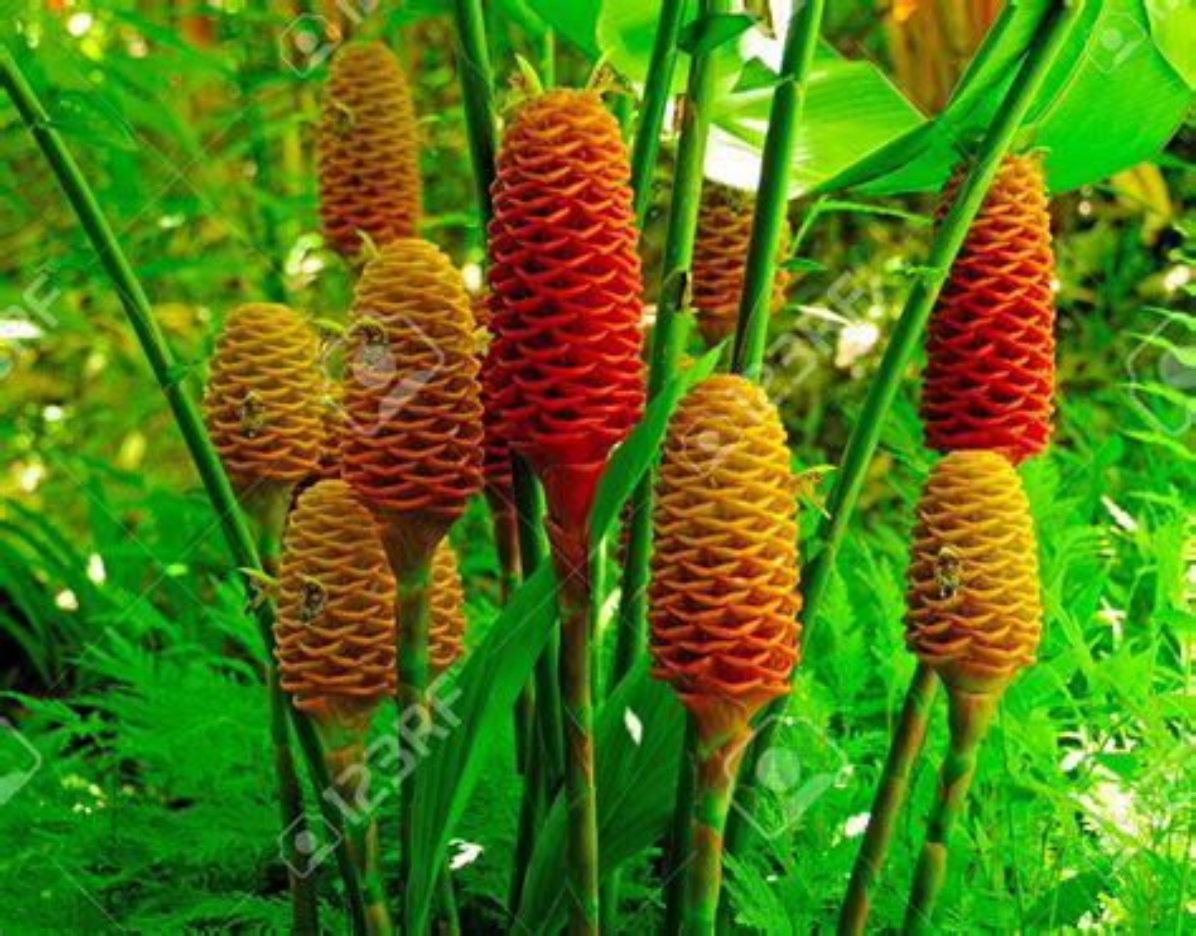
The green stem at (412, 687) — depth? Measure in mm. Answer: About 1527 millimetres
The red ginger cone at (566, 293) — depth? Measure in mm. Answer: About 1382 millimetres
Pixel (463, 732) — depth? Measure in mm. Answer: About 1557 millimetres
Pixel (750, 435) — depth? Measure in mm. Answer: About 1383 millimetres
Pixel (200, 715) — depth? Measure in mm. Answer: About 2213 millimetres
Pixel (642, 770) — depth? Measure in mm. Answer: About 1661 millimetres
